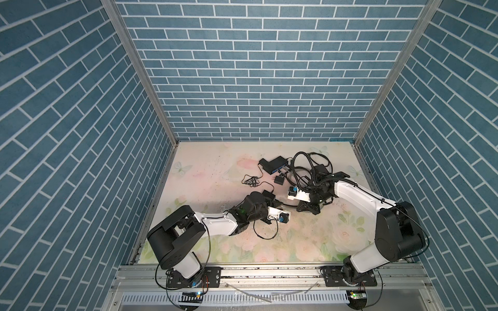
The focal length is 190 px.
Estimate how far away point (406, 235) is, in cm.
47.0
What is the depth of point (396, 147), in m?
0.930
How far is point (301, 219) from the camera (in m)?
0.911
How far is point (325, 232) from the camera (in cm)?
87.5
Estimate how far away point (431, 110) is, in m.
0.740
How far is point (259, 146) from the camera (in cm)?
122.9
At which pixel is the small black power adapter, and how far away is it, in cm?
(279, 179), 103.7 cm
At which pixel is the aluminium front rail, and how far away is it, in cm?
(281, 278), 76.5 cm
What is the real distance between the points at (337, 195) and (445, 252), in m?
0.457
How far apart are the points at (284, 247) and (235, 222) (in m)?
0.330
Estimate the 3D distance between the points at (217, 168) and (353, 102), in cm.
85.5
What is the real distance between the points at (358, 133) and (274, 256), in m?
0.918
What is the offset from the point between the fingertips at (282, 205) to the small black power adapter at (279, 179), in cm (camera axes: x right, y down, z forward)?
0.7, -9.4, 19.1
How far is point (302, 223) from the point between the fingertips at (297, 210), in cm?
9.5
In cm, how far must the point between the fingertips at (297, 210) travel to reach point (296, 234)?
11.5
